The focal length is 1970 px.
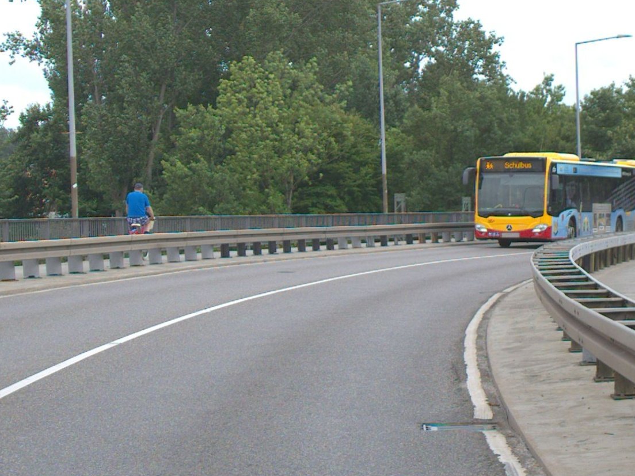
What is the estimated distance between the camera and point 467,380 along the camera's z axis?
16.4 metres

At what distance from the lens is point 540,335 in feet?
65.9

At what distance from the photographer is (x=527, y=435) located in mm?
12442

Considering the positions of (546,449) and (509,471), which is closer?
(509,471)

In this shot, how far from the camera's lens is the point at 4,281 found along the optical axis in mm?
31454

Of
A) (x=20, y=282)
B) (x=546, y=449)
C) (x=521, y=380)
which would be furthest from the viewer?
(x=20, y=282)

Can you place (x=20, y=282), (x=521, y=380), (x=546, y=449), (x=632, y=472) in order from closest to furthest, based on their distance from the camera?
(x=632, y=472) < (x=546, y=449) < (x=521, y=380) < (x=20, y=282)

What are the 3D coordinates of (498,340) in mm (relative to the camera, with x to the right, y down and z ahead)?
(1842, 1038, 20199)

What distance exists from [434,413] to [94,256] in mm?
23294

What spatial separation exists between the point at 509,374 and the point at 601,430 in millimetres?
4457

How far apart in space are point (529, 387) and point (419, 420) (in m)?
1.87

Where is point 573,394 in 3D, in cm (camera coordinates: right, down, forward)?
(186, 113, 1443)

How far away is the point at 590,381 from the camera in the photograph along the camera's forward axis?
15.2 metres

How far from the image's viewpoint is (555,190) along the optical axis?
2547 inches

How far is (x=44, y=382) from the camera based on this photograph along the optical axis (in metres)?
15.5

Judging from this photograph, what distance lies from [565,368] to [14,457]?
6329 mm

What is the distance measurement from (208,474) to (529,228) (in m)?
53.7

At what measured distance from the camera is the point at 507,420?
13682 millimetres

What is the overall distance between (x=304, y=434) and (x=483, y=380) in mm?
3953

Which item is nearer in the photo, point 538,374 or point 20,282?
point 538,374

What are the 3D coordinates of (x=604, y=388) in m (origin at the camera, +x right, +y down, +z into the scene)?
(2.09, 1.10, 14.54)

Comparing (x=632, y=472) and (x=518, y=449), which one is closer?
(x=632, y=472)

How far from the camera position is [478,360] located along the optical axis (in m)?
18.1
